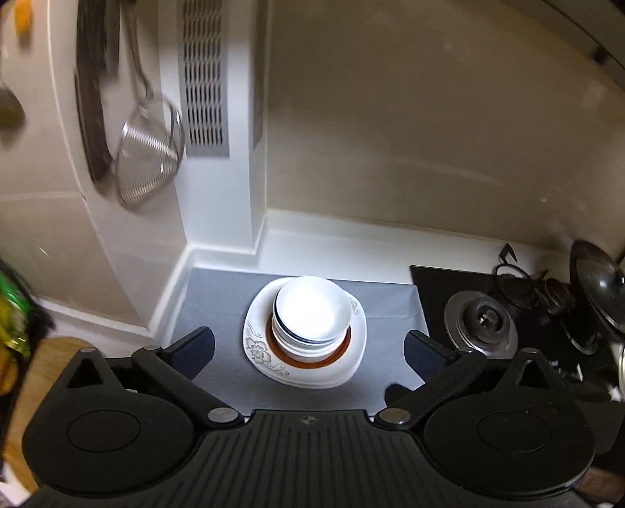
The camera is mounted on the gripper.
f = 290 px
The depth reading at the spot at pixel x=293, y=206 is 696 mm.
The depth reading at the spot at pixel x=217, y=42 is 319 mm.
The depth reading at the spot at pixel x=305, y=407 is 431 mm.
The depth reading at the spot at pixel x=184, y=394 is 69 mm.
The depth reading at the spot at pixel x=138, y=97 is 294 mm.
